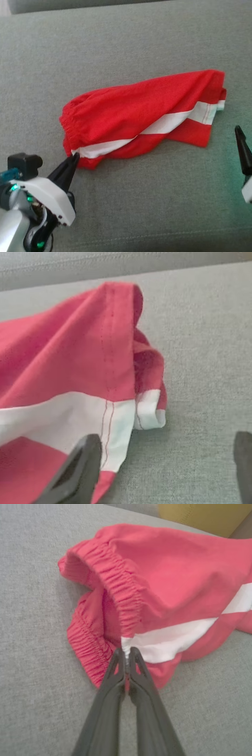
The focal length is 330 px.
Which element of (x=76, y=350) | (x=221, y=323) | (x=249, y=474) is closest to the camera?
(x=249, y=474)

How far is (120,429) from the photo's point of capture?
0.185 m

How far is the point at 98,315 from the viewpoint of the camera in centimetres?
18.3

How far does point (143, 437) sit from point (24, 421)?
0.068 meters

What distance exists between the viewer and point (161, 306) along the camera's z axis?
1.033 ft

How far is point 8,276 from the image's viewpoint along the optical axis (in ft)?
2.037

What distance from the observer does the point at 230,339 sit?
25.3cm

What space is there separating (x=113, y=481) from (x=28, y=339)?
9.0cm

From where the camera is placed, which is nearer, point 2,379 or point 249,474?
point 249,474

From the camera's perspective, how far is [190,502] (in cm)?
16.3

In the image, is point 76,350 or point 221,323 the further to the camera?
point 221,323

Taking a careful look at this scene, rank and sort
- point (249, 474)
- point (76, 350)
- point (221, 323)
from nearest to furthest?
point (249, 474) < point (76, 350) < point (221, 323)

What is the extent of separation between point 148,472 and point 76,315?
93 millimetres

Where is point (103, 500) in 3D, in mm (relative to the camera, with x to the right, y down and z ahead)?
(-13, 67, 175)

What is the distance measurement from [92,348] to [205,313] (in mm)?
143

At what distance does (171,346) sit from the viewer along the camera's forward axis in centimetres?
25.9

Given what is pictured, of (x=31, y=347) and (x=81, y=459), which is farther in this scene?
(x=31, y=347)

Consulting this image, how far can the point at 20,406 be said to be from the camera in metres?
0.180

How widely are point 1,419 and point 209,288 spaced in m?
0.237

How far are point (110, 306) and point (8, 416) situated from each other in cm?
7.9

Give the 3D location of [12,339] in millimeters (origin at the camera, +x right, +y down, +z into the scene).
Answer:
(-61, -20, 192)

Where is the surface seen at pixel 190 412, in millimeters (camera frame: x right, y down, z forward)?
(41, 22, 206)

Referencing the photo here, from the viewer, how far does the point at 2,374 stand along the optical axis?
0.189 meters
